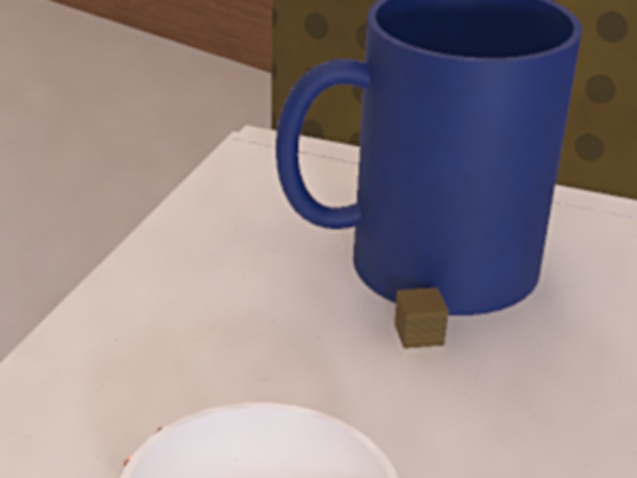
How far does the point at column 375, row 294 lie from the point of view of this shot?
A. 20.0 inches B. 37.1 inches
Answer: A
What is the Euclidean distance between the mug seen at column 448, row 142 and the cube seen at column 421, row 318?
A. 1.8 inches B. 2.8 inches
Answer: B
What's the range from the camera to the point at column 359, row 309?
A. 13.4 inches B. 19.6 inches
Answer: B
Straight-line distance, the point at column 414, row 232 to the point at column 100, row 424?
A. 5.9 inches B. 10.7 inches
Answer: A
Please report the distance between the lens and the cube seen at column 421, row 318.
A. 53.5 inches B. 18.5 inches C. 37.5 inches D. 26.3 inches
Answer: B
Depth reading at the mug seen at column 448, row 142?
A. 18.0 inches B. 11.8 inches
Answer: A
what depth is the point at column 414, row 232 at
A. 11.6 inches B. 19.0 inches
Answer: B
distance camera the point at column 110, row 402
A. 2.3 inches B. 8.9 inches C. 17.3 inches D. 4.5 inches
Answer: C
